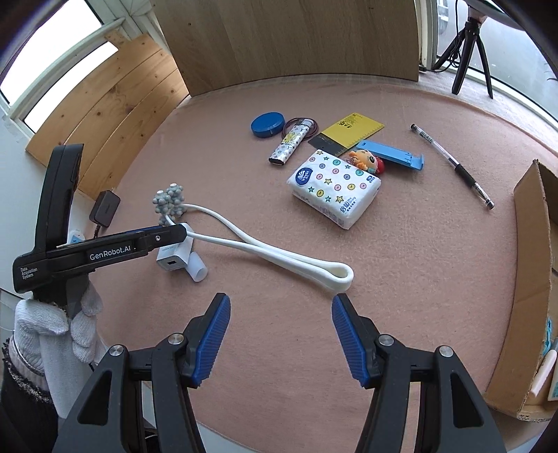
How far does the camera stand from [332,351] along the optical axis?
156 millimetres

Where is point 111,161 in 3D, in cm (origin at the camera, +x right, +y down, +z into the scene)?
(-37.8, -18.1, 34.6)

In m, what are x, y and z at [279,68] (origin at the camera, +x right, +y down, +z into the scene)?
(-0.002, -0.366, 0.346)

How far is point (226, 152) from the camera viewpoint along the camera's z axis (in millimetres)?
288

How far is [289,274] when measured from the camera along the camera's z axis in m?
0.193

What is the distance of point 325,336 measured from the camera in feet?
0.534

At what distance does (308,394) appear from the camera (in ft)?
0.477

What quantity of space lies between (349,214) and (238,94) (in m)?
0.382

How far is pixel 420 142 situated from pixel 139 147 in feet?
1.831

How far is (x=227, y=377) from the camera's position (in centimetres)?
16.8

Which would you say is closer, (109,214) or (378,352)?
(378,352)

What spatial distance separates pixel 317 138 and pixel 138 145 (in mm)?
425

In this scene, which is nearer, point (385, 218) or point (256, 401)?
point (256, 401)

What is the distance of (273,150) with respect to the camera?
0.262m

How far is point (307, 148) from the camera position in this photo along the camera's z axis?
0.249m

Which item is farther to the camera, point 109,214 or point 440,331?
point 109,214

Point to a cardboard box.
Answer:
(530, 279)

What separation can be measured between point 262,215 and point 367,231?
0.355ft
